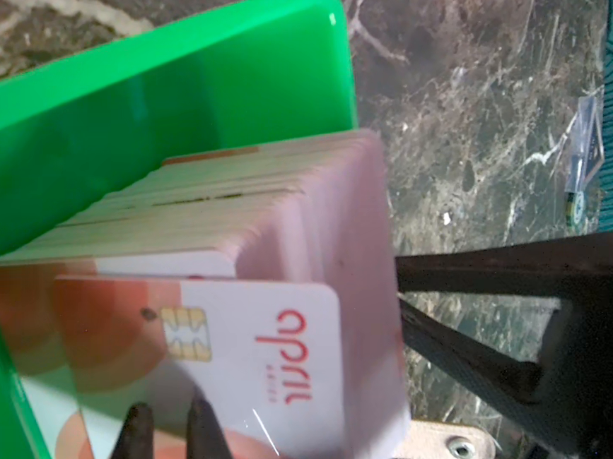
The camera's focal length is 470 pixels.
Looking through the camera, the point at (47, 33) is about 92 mm away.
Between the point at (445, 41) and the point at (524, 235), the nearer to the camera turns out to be the point at (445, 41).
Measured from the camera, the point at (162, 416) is 91 mm away.
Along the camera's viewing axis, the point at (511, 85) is 318 mm out.
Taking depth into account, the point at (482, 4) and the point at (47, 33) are 241 mm apart.
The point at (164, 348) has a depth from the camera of 85 mm.
